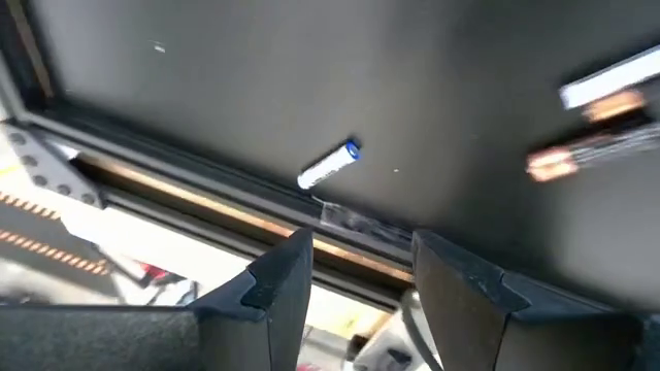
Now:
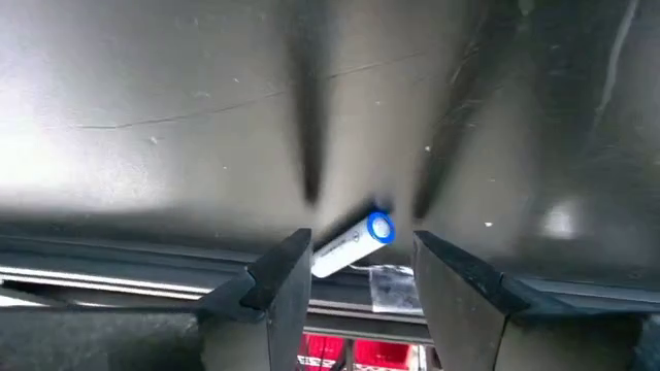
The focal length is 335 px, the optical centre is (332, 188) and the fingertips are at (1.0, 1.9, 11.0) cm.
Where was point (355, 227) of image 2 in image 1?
[332, 154]
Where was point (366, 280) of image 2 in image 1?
[319, 206]
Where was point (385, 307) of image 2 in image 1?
[329, 223]
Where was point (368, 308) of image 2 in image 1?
[316, 221]
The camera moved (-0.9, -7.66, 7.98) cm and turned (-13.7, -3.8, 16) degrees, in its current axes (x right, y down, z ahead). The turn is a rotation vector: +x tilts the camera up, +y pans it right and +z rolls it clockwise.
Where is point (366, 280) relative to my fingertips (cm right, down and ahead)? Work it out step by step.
Same point in image 1: (319, 206)
Lens distortion: small
Without the rotation = (319, 206) rotated by (13.7, 3.8, -16) degrees = (335, 126)
Disparity in y = 126 − 280 = -154 px
Pixels from centre = 126 − 188 = -62 px
Depth = (focal length × move down − pixels from centre × move ahead) ÷ disparity = (335 × (-7.66) − (-62) × 7.98) ÷ (-154) = (-2566.1 − (-494.76)) ÷ (-154) = -2071.34 ÷ (-154) = 13.5 cm
Right of the camera = (x − centre x) × depth ÷ focal length = (366 − 332) × 13.5 ÷ 335 = 1.4 cm
Down from the camera = (y − centre y) × depth ÷ focal length = (280 − 188) × 13.5 ÷ 335 = 3.7 cm
From the fingertips = (right, down, depth) − fingertips = (1.4, 3.7, 13.5) − (1.0, 1.9, 11.0) = (0.4, 1.8, 2.5) cm
Between the fingers? no
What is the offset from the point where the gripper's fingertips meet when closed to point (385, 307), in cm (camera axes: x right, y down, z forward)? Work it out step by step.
Same point in image 1: (329, 223)
Lens distortion: small
Without the rotation = (329, 223) rotated by (13.7, 3.8, -16) degrees = (350, 140)
Disparity in y = 140 − 307 = -167 px
Pixels from centre = 140 − 188 = -48 px
Depth = (focal length × move down − pixels from centre × move ahead) ÷ disparity = (335 × (-7.66) − (-48) × 7.98) ÷ (-167) = (-2566.1 − (-383.04)) ÷ (-167) = -2183.06 ÷ (-167) = 13.1 cm
Right of the camera = (x − centre x) × depth ÷ focal length = (385 − 332) × 13.1 ÷ 335 = 2.1 cm
Down from the camera = (y − centre y) × depth ÷ focal length = (307 − 188) × 13.1 ÷ 335 = 4.7 cm
From the fingertips = (right, down, depth) − fingertips = (2.1, 4.7, 13.1) − (1.0, 1.9, 11.0) = (1.1, 2.8, 2.1) cm
Between the fingers? no
